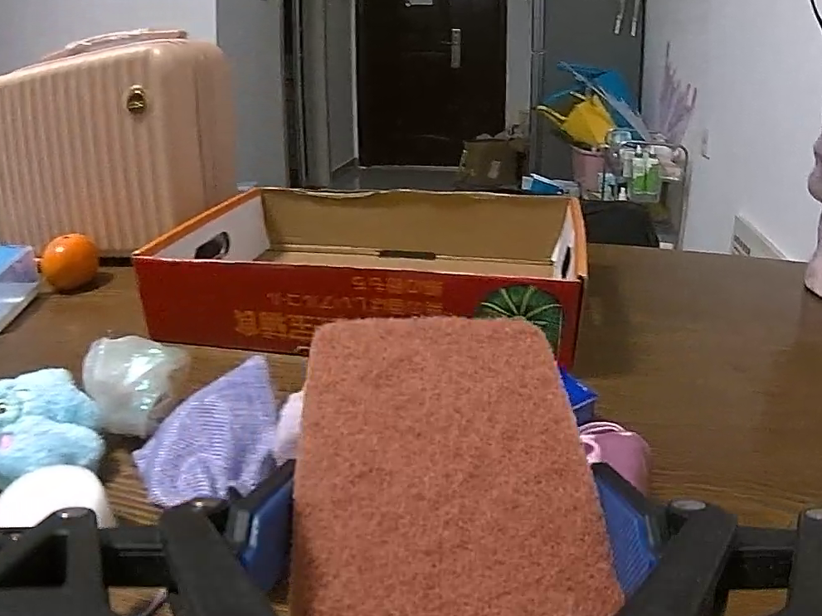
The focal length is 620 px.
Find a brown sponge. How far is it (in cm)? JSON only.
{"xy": [449, 513], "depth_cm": 11.9}
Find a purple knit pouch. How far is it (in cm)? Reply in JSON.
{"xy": [214, 442], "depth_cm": 26.6}
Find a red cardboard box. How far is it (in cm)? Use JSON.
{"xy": [269, 266], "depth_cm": 39.5}
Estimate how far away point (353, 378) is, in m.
0.147
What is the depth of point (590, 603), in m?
0.103
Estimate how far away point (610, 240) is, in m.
1.260
